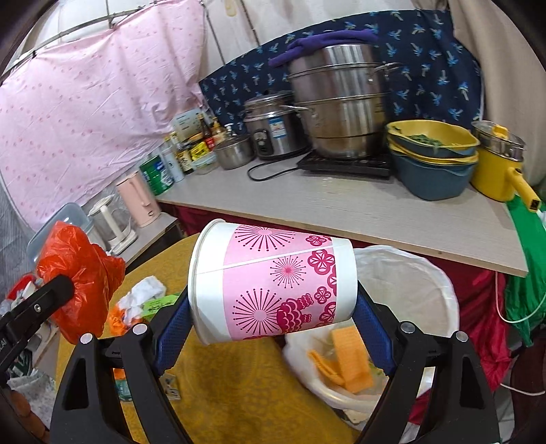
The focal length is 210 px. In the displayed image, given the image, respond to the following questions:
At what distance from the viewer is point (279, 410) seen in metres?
0.194

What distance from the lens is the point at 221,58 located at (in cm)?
94.0

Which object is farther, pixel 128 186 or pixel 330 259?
pixel 128 186

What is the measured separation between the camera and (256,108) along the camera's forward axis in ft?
2.271

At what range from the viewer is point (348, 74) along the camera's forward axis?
369 millimetres

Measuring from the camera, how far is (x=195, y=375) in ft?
0.839

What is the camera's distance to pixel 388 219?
0.375m

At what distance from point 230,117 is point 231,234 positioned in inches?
50.24

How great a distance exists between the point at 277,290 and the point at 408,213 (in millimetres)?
388

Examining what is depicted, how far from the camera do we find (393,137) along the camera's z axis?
15.20 inches

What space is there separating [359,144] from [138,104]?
3.633 feet

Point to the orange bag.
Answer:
[78,277]

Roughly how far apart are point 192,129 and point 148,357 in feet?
4.353

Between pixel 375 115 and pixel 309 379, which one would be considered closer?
pixel 309 379

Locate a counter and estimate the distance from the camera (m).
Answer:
(358, 208), 0.428 m

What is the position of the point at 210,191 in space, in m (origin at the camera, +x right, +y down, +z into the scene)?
(-0.238, -0.143, 0.755)

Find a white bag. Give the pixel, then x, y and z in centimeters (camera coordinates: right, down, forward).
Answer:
[423,294], at (25.3, 11.0, 28.2)

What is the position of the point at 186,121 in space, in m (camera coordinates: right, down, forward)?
(-0.534, -0.654, 1.088)

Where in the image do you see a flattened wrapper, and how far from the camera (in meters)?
[170, 386], 0.237 meters

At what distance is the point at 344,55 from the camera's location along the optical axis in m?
0.337

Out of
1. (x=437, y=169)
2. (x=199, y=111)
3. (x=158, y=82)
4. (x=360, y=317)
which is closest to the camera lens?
(x=360, y=317)
